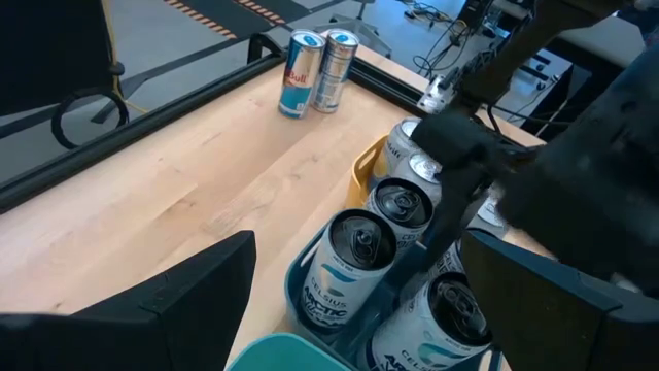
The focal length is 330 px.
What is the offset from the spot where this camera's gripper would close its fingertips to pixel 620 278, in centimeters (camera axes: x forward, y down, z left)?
(2.3, 1.7, -10.6)

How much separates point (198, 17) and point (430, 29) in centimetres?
225.1

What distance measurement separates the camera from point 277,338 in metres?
0.261

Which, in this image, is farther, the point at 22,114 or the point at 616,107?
the point at 22,114

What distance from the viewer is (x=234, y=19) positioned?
8.544 ft

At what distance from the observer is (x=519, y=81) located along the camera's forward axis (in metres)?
3.049

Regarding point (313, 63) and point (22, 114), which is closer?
point (313, 63)

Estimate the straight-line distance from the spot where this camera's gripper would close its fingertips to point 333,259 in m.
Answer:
0.137

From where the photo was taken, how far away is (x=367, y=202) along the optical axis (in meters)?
0.288

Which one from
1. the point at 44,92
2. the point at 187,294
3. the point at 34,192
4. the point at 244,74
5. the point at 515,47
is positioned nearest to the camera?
the point at 187,294

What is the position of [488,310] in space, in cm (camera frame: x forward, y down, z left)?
(9.1, 3.3, -4.3)

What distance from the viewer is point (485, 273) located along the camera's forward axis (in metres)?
0.092

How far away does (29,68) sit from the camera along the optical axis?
1140 millimetres

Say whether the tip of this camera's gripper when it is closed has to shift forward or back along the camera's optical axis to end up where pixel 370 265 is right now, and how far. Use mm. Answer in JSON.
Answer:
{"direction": "forward", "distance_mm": 130}

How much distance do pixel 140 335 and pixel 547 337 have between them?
79 millimetres

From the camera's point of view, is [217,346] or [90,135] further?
[90,135]

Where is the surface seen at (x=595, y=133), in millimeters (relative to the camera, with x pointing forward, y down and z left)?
(157, -26, -125)

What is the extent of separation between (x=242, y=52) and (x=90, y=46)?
118.0cm

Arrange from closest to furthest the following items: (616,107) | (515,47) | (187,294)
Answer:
1. (187,294)
2. (616,107)
3. (515,47)

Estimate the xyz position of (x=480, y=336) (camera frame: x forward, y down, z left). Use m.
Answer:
(0.224, 0.100, -0.100)

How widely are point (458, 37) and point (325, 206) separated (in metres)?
3.460

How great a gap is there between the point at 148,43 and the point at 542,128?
223.1 cm

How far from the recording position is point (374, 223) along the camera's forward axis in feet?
0.866

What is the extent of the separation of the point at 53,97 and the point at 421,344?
5.176 ft

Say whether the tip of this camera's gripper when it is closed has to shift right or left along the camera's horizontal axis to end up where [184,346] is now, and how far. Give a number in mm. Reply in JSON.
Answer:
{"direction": "left", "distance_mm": 40}

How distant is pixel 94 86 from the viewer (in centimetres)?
132.5

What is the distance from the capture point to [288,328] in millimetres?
347
